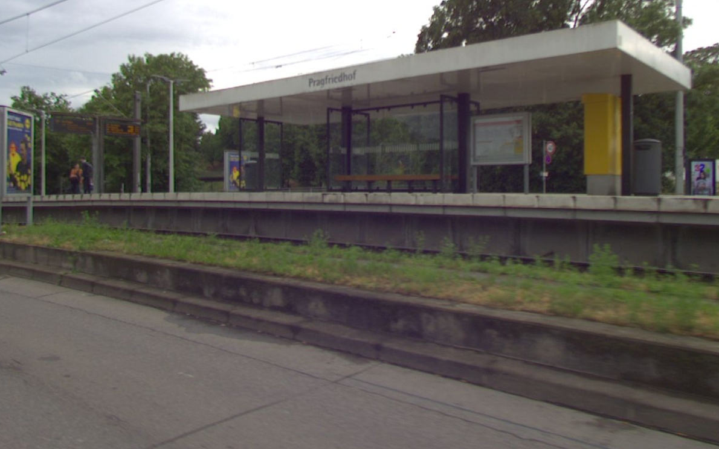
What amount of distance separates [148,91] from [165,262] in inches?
2072

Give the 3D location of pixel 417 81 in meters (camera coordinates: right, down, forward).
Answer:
(1.20, -2.88, 12.33)

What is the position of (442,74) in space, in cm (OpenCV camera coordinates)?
(163, -285, 1164)

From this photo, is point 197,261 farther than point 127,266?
No

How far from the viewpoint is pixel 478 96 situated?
1437 centimetres

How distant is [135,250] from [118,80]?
5349 cm

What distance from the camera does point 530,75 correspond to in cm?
1177

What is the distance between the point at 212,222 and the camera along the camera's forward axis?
53.7 feet

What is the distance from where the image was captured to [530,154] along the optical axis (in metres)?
12.9

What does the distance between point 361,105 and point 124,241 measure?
7880mm

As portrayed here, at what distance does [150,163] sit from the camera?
185ft

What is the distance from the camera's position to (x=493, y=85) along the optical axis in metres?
12.9

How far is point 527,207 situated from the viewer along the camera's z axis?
10.1 m

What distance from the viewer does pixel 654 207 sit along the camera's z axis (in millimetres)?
8818

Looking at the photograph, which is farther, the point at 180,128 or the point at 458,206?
the point at 180,128

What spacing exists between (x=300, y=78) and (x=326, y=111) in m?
3.40

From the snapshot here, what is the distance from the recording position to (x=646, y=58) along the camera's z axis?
34.1 ft

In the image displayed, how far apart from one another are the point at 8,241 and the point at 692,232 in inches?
464

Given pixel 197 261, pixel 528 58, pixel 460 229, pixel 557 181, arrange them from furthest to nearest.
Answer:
pixel 557 181 → pixel 460 229 → pixel 528 58 → pixel 197 261

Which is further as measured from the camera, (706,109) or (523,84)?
(706,109)

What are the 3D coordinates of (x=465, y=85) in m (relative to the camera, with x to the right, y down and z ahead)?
(2.28, -2.91, 12.84)

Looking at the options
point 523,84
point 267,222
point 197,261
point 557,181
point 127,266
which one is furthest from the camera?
point 557,181

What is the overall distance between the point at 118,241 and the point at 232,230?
6.02 m
